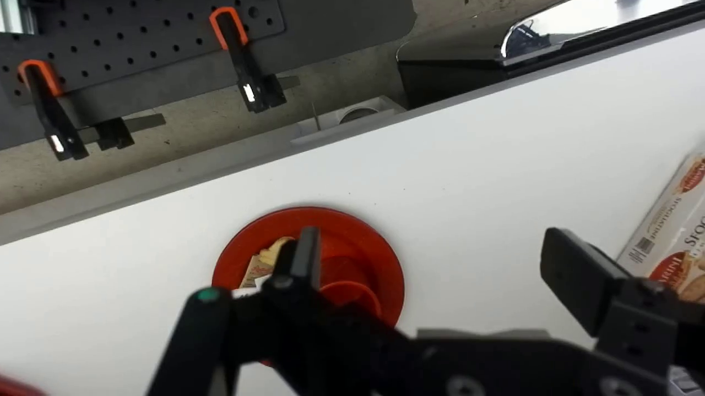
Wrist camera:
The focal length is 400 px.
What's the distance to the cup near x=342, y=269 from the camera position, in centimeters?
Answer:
That's 51.3 centimeters.
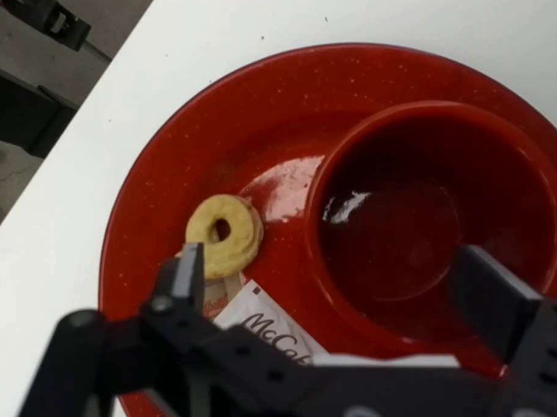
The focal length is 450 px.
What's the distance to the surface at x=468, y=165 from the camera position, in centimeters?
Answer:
That's 20.3 centimeters.
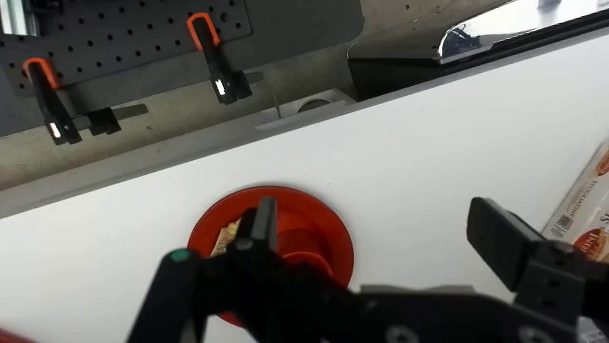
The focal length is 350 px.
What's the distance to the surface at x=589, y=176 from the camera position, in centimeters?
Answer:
That's 52.8 centimeters.
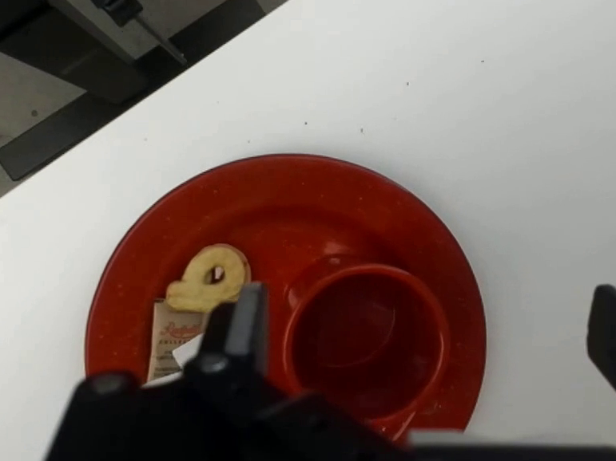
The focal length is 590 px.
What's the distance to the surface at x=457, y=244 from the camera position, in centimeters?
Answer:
That's 37.3 centimeters.
